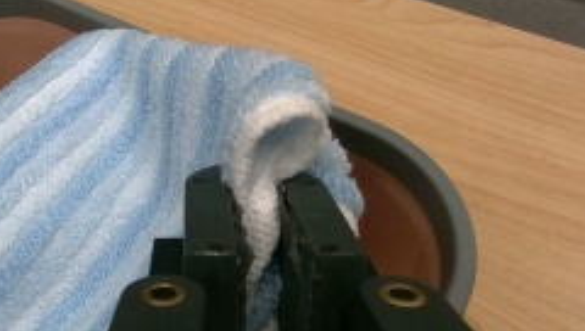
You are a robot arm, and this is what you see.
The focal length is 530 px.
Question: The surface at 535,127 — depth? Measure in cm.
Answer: ~27.7 cm

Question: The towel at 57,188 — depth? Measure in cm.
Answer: ~14.7 cm

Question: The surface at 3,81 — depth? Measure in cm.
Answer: ~19.7 cm

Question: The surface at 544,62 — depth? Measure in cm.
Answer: ~30.8 cm

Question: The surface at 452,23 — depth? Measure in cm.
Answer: ~32.4 cm

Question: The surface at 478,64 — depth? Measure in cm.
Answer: ~30.4 cm

